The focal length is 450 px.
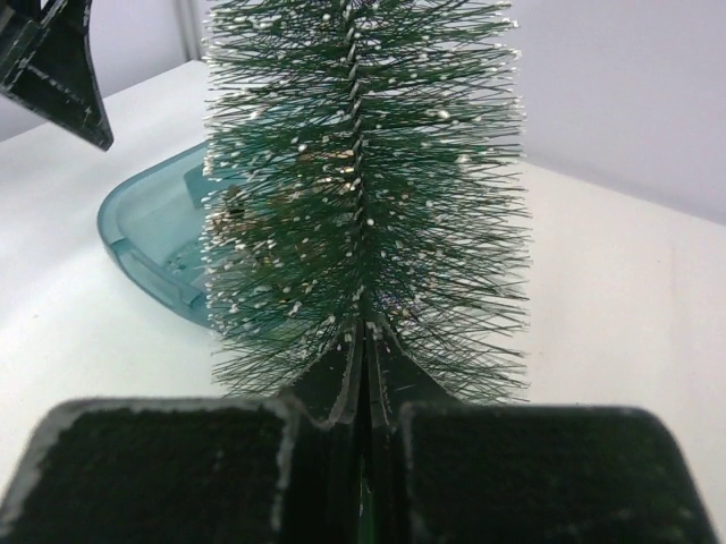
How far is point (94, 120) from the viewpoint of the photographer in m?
0.331

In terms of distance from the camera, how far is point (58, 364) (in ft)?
1.260

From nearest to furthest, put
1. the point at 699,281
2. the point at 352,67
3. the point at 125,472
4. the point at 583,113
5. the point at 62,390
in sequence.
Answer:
the point at 125,472
the point at 352,67
the point at 62,390
the point at 699,281
the point at 583,113

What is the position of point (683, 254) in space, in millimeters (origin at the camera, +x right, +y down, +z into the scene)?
(412, -27, 573)

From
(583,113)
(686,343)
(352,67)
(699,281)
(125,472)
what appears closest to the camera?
(125,472)

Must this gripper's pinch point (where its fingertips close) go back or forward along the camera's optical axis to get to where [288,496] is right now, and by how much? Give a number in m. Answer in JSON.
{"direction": "back", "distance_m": 0.114}

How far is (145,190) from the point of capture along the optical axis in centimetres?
44.8

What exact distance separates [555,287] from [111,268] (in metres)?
0.489

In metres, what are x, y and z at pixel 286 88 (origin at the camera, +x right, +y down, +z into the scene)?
(-0.025, -0.056, 0.134)

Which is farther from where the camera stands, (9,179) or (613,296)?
(9,179)

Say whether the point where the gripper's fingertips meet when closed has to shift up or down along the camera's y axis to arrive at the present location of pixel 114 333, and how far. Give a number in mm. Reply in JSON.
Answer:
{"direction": "down", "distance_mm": 38}

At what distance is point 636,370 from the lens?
0.436 metres

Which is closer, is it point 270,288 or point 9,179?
point 270,288

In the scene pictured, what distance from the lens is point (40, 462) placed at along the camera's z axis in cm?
3.2

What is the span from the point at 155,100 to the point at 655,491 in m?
0.850

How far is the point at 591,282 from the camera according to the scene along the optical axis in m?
0.518

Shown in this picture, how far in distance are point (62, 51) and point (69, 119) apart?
1.79 inches

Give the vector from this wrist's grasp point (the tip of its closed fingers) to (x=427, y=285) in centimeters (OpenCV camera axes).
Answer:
(2.1, -1.3, -0.2)

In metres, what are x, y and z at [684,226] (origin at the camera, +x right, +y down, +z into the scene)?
(0.447, -0.069, 0.620)

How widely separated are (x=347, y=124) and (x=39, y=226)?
52.0 cm

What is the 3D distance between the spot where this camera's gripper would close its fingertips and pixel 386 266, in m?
0.021

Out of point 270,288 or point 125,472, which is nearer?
point 125,472

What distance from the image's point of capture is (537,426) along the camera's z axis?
0.033 metres

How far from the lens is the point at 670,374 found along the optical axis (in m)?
0.435

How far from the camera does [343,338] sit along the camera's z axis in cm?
11.9

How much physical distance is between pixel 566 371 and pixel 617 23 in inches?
17.64

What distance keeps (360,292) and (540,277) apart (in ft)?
1.390
